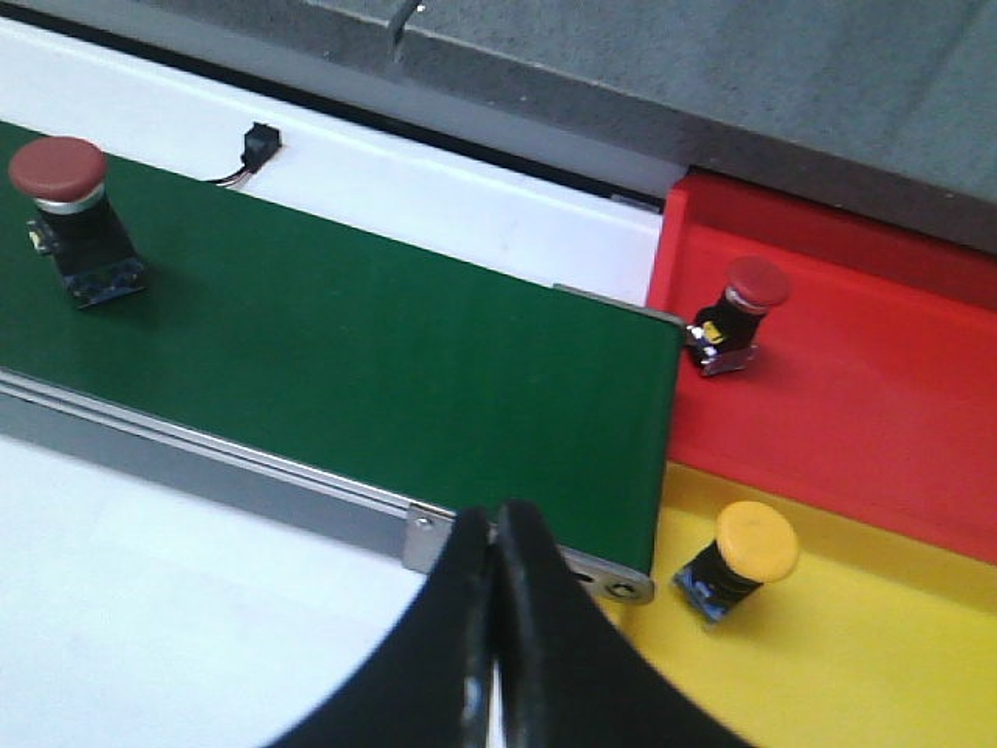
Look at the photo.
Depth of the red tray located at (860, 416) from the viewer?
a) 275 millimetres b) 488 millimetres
b
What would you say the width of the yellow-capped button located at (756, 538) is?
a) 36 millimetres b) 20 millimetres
a
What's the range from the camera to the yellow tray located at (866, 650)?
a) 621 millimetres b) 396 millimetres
b
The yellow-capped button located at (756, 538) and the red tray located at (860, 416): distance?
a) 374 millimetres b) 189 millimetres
b
